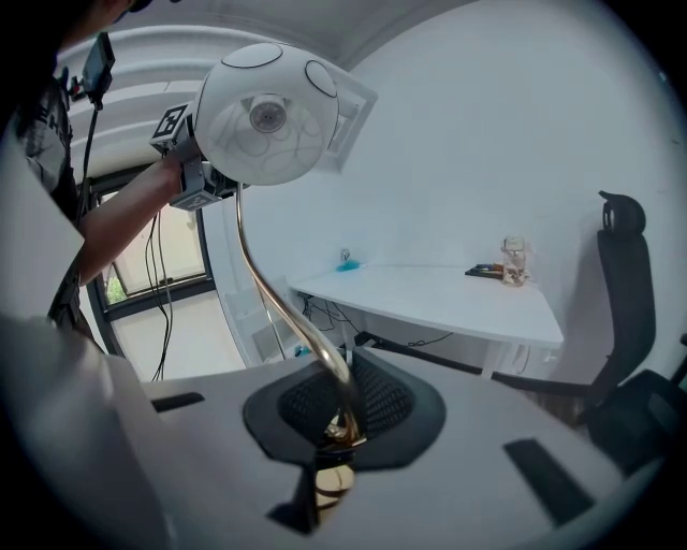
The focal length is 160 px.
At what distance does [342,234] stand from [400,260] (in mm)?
521

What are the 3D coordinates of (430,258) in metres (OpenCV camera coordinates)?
(0.504, -0.082, 0.904)

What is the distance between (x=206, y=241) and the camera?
68.1 cm

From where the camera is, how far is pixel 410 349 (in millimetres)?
1162

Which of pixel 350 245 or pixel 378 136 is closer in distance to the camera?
pixel 378 136

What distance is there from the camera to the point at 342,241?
4.304 ft

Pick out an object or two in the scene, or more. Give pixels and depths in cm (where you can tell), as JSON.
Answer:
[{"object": "curved white table", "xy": [429, 299], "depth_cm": 48.9}, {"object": "shade", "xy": [267, 113]}]

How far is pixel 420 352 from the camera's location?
1105 millimetres

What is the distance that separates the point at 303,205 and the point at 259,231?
36.2 cm

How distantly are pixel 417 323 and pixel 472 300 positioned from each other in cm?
20.2

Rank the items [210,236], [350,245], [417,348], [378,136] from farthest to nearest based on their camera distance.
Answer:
1. [350,245]
2. [417,348]
3. [378,136]
4. [210,236]

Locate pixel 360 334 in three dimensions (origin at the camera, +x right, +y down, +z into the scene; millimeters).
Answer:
(112, 520, 1294)

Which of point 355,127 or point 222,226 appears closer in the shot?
point 222,226

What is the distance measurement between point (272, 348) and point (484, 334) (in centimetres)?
109.1

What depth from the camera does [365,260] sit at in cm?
130.5

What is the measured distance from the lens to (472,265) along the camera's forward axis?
0.731 m

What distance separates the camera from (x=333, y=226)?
124.5 cm

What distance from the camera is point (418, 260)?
97.3 centimetres
